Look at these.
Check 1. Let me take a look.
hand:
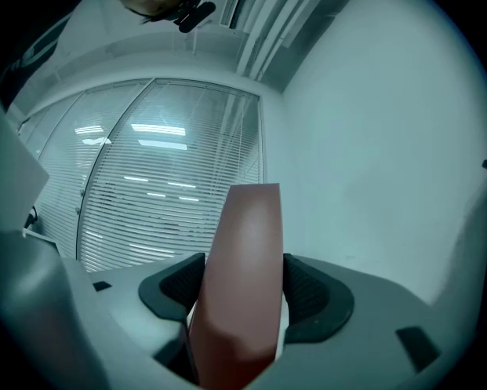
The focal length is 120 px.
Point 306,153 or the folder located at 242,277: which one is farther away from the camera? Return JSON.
{"result": "point 306,153"}
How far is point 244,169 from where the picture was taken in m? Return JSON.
{"result_m": 0.751}
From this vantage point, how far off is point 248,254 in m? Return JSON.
{"result_m": 0.081}
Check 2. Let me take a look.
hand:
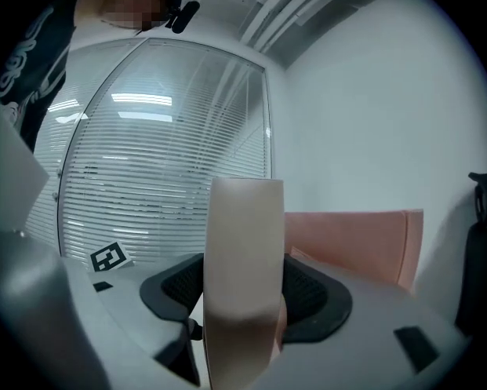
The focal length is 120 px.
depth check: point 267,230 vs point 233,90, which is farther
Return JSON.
{"result": "point 233,90"}
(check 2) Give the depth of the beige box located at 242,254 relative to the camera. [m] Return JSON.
{"result_m": 0.078}
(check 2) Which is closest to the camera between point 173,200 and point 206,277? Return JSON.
{"result": "point 206,277"}
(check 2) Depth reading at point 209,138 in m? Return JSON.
{"result_m": 0.556}
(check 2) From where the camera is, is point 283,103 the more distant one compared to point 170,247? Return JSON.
{"result": true}
